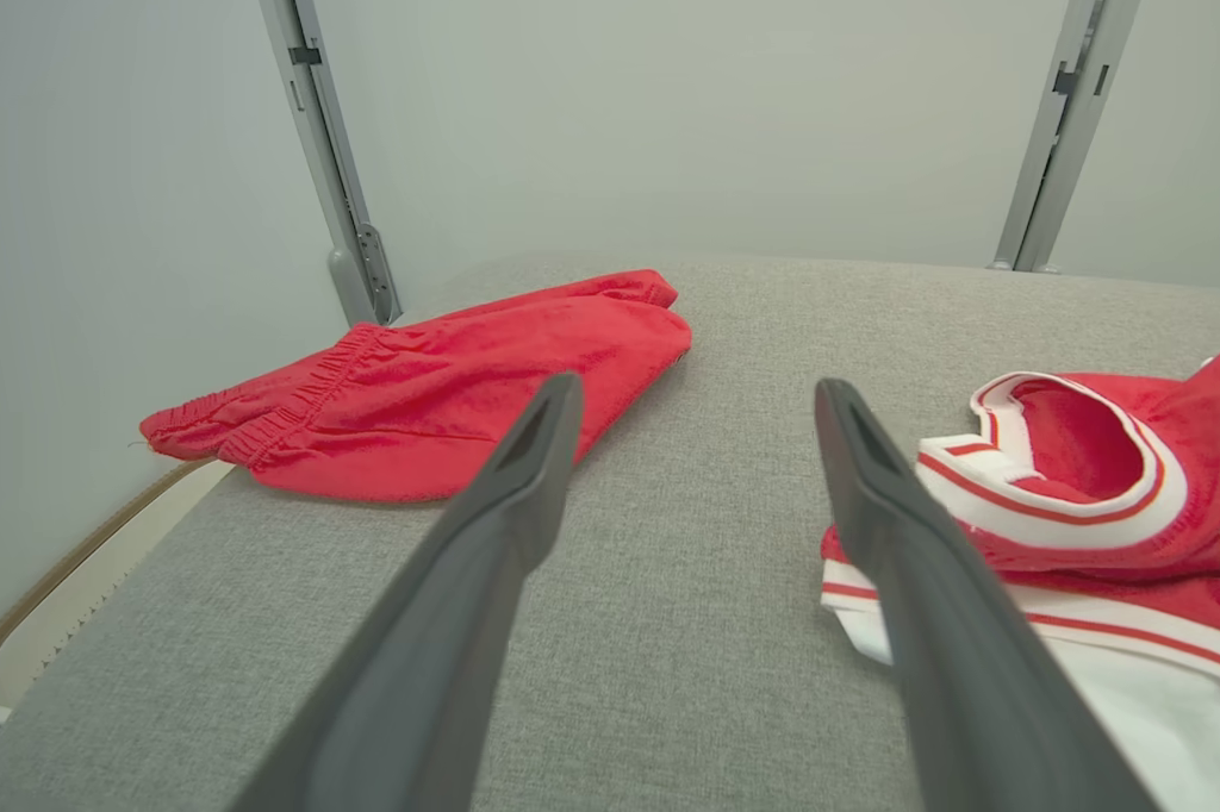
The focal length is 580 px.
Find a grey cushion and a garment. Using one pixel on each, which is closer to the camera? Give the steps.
Grey cushion: pixel (693, 700), depth ≈ 19.6 cm
Garment: pixel (375, 420), depth ≈ 28.5 cm
Comparison: 19.6 < 28.5
Answer: grey cushion
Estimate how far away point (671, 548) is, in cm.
24.0
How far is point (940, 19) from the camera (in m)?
0.684
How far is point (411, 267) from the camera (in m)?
0.962
